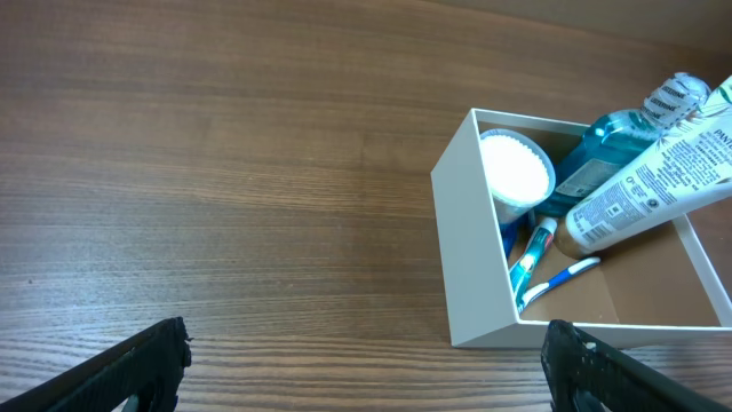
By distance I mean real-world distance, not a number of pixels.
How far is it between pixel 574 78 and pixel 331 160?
41.4cm

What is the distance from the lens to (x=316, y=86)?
1.442ft

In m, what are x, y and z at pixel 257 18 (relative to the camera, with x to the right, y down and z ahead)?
(-0.140, -0.243, 0.476)

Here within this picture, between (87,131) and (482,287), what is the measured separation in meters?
0.385

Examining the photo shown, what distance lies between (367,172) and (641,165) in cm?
24.3

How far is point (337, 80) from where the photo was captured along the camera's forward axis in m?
0.451

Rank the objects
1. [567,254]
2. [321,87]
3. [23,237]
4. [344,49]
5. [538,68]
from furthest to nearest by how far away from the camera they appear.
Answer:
[538,68]
[344,49]
[321,87]
[567,254]
[23,237]

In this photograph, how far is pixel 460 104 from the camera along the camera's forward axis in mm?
474

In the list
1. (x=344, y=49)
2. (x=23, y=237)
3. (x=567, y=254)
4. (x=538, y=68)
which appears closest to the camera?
(x=23, y=237)

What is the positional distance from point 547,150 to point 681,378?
253 millimetres

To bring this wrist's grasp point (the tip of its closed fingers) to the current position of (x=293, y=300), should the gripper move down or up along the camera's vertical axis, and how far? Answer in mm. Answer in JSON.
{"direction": "down", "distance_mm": 45}

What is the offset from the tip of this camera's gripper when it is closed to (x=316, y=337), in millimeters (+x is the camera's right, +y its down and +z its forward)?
(-40, 73, 209)

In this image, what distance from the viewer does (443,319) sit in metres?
0.333

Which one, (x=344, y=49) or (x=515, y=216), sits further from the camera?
(x=344, y=49)

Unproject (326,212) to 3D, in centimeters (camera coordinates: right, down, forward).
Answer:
(-3.9, 0.5, 36.1)

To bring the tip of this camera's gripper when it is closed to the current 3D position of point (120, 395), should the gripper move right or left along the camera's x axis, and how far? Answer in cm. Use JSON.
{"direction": "left", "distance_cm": 4.7}

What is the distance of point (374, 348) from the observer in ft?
1.015

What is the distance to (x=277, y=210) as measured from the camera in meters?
0.352

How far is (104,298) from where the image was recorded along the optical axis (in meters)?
0.286

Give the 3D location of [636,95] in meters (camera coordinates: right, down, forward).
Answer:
(0.417, -0.173, 0.567)

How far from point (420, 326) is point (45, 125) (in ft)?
1.293

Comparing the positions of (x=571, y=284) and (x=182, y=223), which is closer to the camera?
(x=182, y=223)

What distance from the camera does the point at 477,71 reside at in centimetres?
51.5

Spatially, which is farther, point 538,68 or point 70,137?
point 538,68

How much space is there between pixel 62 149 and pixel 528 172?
426 millimetres

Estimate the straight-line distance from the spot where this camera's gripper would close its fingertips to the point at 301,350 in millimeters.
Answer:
223

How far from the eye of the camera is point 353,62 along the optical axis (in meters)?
0.473
